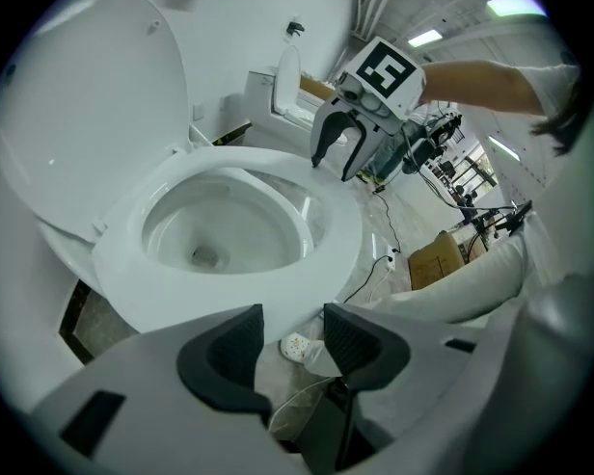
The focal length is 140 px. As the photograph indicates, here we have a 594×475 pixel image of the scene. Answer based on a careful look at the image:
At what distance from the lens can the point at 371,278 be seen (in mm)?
971

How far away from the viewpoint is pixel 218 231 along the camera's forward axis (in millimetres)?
427

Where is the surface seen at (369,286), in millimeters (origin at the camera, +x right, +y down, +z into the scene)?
(506, 342, 929)

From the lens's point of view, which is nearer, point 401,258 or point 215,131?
point 215,131

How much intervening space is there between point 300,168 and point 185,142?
12.58 inches

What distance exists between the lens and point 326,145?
21.4 cm

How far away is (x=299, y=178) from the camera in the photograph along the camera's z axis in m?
0.192

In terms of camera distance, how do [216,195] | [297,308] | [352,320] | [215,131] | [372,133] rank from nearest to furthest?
[352,320] < [297,308] < [372,133] < [216,195] < [215,131]

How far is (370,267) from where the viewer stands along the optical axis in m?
1.019

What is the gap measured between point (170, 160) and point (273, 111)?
2.549 feet

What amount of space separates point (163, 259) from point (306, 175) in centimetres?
35.9

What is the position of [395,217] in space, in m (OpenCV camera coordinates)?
(1.262, -0.255, 1.654)

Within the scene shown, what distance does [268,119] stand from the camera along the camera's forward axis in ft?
2.457

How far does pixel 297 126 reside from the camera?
2.436ft

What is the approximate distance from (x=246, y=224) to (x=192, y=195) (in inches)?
6.53

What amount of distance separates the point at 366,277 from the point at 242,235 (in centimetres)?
89.4

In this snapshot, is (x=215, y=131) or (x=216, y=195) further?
(x=215, y=131)

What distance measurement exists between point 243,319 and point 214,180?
335mm

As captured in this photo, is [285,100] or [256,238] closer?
[256,238]

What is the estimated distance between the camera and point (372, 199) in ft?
5.161

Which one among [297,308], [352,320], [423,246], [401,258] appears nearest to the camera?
[352,320]

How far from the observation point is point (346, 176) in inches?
8.23

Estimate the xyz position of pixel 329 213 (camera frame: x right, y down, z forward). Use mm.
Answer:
(36, -27, 158)
